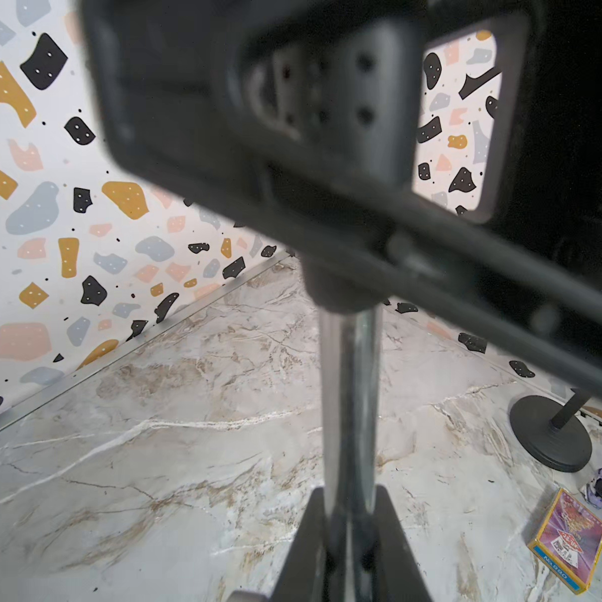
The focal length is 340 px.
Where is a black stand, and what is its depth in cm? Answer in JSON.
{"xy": [547, 427], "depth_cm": 50.3}
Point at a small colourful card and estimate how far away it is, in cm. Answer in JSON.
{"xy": [570, 538], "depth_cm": 39.1}
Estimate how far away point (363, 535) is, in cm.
7.1
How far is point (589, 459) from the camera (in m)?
0.478
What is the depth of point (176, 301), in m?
0.589
